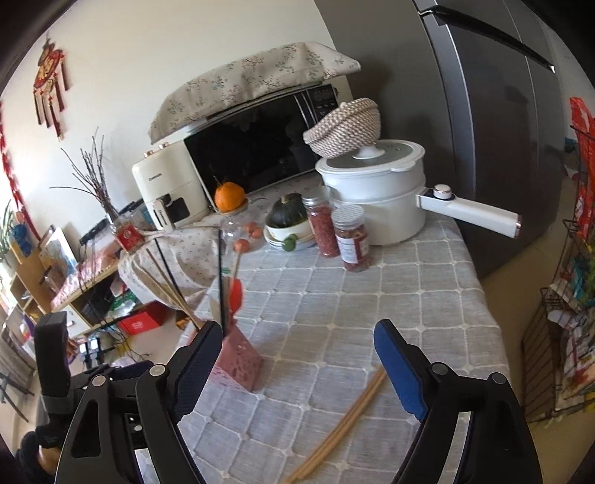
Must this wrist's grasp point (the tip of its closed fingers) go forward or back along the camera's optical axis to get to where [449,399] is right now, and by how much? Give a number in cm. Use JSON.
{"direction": "back", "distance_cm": 7.5}

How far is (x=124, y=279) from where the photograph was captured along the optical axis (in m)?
0.71

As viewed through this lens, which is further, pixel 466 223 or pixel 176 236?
pixel 176 236

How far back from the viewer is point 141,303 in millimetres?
807

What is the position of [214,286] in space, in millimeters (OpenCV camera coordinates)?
(-213, 62, 547)

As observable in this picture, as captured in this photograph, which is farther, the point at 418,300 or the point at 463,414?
the point at 418,300

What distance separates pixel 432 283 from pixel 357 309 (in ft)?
0.46

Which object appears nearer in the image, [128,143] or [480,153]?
[480,153]

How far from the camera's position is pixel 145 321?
3.118 ft

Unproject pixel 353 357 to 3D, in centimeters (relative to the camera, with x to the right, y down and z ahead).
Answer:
(7.8, 13.8, 30.4)

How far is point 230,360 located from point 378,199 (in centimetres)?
35.1

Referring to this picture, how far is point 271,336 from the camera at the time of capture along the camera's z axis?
38.1cm

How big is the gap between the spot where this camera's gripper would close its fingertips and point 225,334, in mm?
183

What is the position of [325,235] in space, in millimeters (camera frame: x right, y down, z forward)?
(53, -53, 459)

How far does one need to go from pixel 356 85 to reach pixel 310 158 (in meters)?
0.39

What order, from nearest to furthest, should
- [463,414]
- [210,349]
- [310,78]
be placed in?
[210,349] → [463,414] → [310,78]

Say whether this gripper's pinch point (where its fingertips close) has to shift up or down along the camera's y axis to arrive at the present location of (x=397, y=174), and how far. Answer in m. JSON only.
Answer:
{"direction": "up", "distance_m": 0.187}

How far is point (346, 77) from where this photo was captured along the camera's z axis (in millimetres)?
652

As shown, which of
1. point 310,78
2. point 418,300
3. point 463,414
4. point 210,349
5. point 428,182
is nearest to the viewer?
point 210,349

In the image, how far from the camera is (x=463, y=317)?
27.6cm

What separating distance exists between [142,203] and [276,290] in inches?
26.18

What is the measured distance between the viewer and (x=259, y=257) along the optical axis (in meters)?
0.58

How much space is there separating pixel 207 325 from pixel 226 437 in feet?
0.89

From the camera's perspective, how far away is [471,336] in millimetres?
247

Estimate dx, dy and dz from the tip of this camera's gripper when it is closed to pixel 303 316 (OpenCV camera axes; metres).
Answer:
(0.007, 0.059, 0.265)

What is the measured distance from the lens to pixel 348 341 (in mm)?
328

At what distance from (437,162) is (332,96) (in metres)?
0.34
